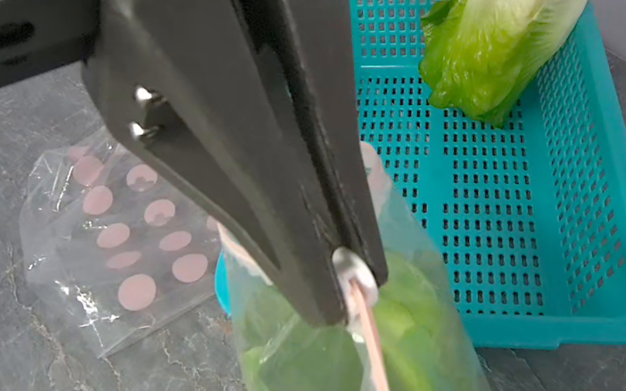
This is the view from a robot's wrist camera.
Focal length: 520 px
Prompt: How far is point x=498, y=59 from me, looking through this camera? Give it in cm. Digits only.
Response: 41.5

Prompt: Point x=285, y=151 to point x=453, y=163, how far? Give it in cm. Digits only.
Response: 39.3

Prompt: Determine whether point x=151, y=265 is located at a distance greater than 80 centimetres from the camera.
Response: no

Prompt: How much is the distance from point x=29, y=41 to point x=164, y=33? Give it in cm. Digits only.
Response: 2.3

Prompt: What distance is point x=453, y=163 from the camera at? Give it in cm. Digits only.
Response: 47.5

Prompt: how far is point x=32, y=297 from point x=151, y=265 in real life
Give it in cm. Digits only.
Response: 11.4

